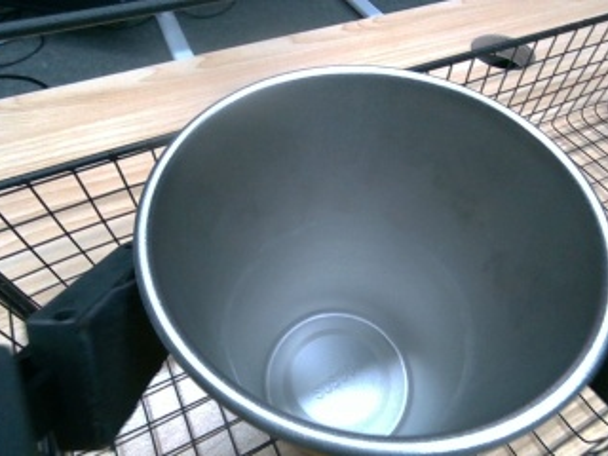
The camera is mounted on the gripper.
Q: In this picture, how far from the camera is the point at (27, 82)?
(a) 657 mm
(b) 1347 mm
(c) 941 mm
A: b
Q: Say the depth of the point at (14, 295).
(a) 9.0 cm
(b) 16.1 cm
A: b
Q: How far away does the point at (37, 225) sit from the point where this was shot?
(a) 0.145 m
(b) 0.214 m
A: b
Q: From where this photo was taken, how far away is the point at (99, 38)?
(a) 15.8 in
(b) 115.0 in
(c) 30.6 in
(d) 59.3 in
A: d
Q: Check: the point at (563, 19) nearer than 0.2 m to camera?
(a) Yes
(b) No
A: b
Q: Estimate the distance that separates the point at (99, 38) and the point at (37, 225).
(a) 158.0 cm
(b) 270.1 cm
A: a
